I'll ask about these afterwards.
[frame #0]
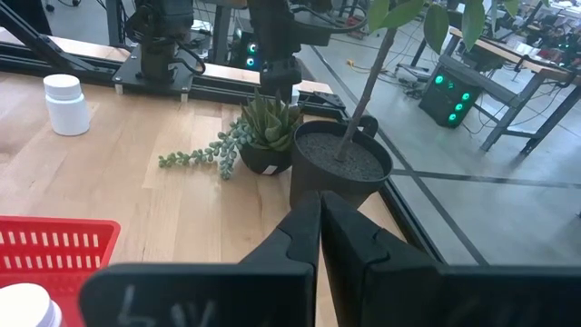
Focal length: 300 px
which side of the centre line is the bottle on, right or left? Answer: left
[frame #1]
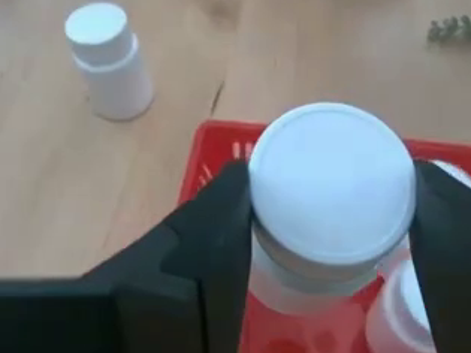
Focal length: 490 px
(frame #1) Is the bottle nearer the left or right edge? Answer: left
